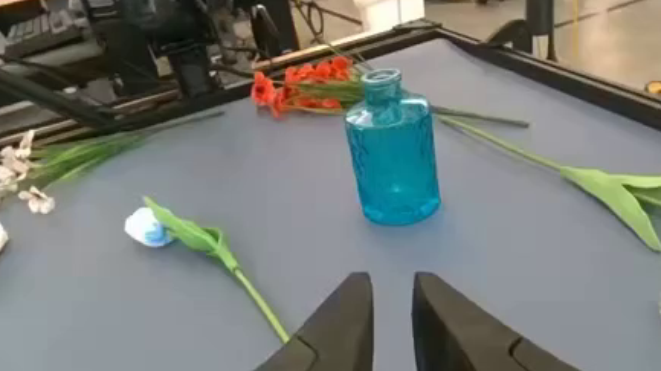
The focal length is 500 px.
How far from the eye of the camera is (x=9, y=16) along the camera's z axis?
211.2 centimetres

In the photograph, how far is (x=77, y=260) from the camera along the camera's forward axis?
16.90 inches

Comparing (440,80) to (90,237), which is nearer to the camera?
(90,237)

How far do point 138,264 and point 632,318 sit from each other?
35.2cm

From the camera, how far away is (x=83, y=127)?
0.701m

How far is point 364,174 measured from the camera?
0.374 meters

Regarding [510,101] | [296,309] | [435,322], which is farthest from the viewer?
[510,101]

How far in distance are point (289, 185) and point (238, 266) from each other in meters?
0.123

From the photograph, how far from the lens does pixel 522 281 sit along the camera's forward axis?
0.299m

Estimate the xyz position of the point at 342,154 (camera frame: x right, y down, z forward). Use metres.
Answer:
(0.013, -0.030, 0.502)

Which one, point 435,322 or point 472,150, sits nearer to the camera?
point 435,322

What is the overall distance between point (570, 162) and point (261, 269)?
265 mm

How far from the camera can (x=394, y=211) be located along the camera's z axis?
0.372m

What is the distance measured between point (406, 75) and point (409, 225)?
1.098 ft

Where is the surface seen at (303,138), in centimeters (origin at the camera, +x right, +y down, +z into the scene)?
(-3.0, -5.2, 55.4)

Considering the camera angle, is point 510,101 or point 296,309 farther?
point 510,101

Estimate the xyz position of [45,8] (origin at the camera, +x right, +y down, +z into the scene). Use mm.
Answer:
(-1190, -737, 2122)

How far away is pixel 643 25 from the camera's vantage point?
10.230 ft

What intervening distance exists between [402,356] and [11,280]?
0.347m

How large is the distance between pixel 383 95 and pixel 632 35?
3.308 m

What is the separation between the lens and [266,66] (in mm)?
773

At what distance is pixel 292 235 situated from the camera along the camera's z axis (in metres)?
0.395

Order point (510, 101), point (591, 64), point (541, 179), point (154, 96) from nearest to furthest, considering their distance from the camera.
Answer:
point (541, 179) < point (510, 101) < point (154, 96) < point (591, 64)
